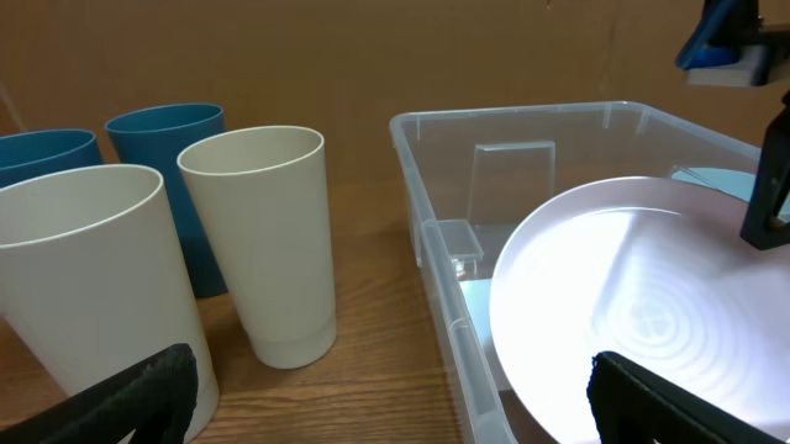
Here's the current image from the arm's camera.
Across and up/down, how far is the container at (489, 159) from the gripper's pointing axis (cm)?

Right: 10.3 centimetres, down: 6.1 centimetres.

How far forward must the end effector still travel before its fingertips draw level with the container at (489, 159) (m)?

Approximately 0.364 metres.

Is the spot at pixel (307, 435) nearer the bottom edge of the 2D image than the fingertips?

Yes.

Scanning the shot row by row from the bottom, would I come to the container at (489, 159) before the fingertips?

No.

